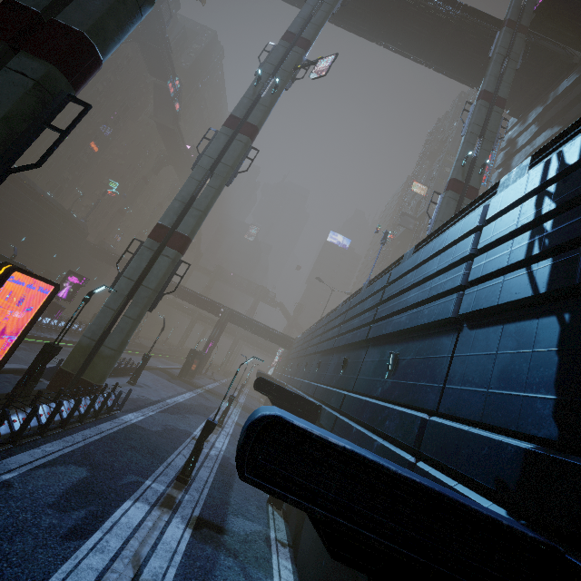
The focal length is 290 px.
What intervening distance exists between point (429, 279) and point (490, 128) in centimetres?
1965

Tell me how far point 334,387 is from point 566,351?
12374 millimetres

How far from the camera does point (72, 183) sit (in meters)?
55.2

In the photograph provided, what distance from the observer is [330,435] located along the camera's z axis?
3.36 meters

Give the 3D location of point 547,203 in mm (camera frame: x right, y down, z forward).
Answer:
(5070, -1708, 5723)

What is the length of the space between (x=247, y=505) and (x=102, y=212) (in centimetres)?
6974

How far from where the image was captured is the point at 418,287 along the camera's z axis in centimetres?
995

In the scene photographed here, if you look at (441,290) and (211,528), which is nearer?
(441,290)

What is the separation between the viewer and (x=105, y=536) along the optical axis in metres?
7.31

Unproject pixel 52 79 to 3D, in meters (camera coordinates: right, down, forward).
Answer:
(-5.20, -4.60, 6.34)

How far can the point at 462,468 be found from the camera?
4816 millimetres

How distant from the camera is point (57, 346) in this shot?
12500mm

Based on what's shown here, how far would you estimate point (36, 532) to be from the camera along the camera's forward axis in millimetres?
6547

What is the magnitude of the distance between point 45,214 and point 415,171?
261 feet

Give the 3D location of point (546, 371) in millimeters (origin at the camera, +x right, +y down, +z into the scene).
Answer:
(3897, 1235, 4414)

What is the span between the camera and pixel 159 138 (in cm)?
7019

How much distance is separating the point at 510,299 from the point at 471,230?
11.2 feet

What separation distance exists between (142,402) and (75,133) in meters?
55.2

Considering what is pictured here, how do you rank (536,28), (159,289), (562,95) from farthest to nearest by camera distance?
(562,95) > (536,28) > (159,289)

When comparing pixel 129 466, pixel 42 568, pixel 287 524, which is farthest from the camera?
pixel 287 524

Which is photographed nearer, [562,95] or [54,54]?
[54,54]

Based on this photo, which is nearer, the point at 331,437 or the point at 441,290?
the point at 331,437

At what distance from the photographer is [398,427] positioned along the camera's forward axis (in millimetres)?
7227
